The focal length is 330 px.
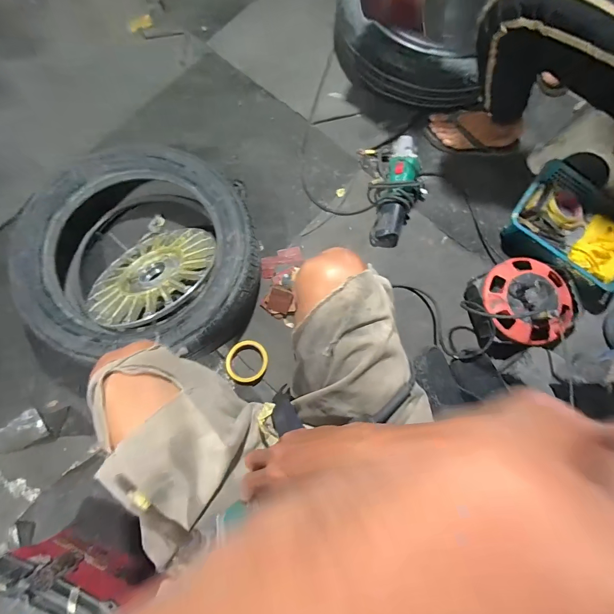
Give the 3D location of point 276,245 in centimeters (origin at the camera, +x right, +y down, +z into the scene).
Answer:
(-8.0, -16.1, 87.5)

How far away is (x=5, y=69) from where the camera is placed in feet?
3.45

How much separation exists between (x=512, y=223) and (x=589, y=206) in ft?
0.83

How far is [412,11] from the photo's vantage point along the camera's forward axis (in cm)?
66.4

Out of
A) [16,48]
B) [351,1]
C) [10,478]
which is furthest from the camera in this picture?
[16,48]

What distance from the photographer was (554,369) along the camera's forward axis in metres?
0.71

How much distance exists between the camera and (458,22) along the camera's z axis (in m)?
0.77

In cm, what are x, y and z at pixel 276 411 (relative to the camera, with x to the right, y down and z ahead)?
(-4.6, 16.0, 50.9)

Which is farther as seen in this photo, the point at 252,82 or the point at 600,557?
the point at 252,82

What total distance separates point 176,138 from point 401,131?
62.6cm

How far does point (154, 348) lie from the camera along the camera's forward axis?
16.49 inches

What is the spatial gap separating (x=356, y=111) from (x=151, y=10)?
2.447 ft

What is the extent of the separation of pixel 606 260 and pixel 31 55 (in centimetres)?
179.3

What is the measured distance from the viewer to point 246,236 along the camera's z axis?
2.350ft

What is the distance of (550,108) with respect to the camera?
0.96m

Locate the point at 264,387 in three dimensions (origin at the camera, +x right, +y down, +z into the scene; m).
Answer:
(-0.103, 0.193, 0.797)

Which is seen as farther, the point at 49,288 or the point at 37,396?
the point at 37,396

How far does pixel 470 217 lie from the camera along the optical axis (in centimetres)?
88.5

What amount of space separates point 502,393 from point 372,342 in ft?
1.87

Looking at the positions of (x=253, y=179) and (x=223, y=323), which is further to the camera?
(x=253, y=179)

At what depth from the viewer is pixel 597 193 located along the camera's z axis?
83.3 cm

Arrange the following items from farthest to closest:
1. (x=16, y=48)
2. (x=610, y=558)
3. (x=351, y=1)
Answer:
(x=16, y=48)
(x=351, y=1)
(x=610, y=558)

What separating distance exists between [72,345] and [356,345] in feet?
1.90
